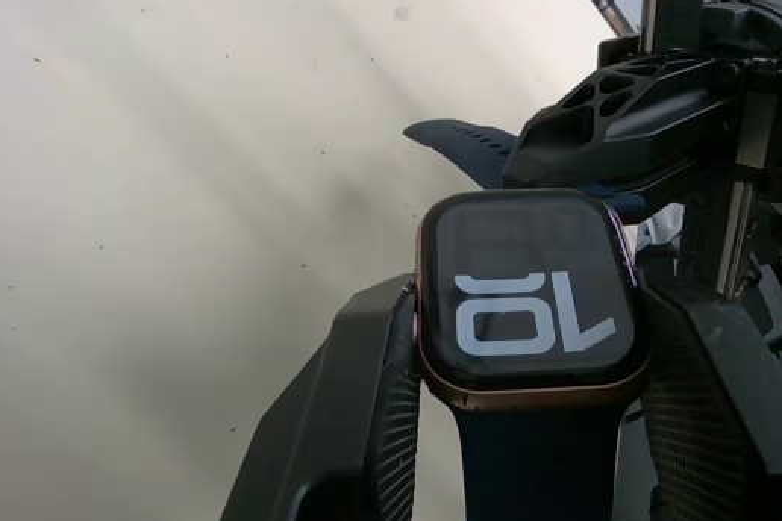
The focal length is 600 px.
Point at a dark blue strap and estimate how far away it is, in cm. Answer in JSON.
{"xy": [538, 467], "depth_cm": 8.9}
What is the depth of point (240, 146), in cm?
18.8
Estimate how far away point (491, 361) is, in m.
0.084
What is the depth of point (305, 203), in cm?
19.7
